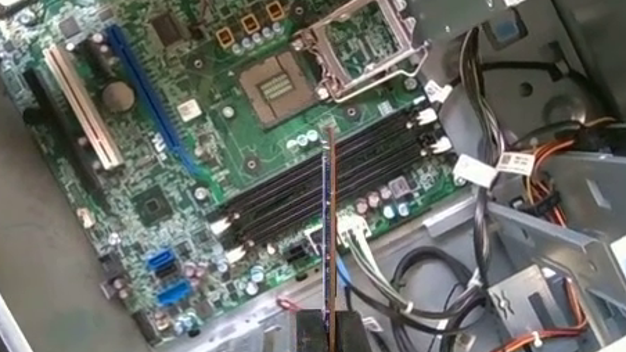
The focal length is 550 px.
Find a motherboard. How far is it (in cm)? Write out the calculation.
Location: (176, 85)
Edge pixels: (64, 189), (409, 22)
Apparent size = sqrt((409 - 64)^2 + (189 - 22)^2) = 383 px
Real size: about 24.9 cm
Distance = focal length * real size / apparent size = 550 * 24.9 / 383 = 35.8 cm
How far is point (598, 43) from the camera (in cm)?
34.4
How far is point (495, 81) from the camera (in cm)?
37.3
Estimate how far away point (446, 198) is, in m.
0.38
